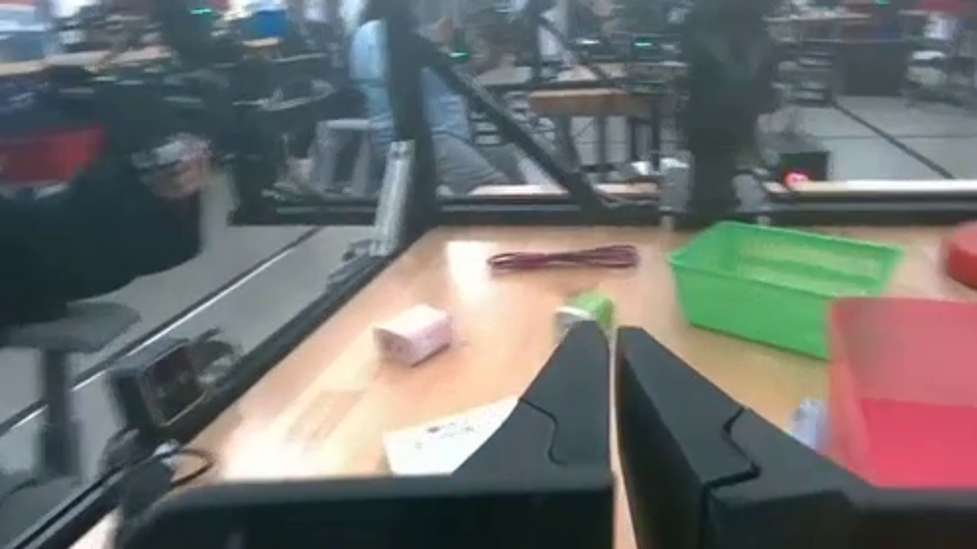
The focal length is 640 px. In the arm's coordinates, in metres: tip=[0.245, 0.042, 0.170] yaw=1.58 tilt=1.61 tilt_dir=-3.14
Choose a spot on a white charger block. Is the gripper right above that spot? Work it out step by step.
White charger block: at (413, 335)
Spot straight below the gripper: below the picture
Gap right in the picture ≈ -0.131 m
Gap up in the picture ≈ 0.334 m
Picture right, in the arm's axes = (cos(yaw), sin(yaw)) = (cos(1.58), sin(1.58)) = (-0.009, 1.000)
Picture up, in the arm's axes = (-sin(yaw), cos(yaw)) = (-1.000, -0.009)
Move = gap right × picture right + gap up × picture up = -0.131 × (-0.009, 1.000) + 0.334 × (-1.000, -0.009) = (-0.333, -0.134) m
Goal = tip + move = (0.245, 0.042) + (-0.333, -0.134) = (-0.088, -0.092) m
Length of the move = √((-0.333)² + (-0.134)²) = 0.359 m
Lined up (within 0.02 m)? 0.359 ≥ 0.02, so no
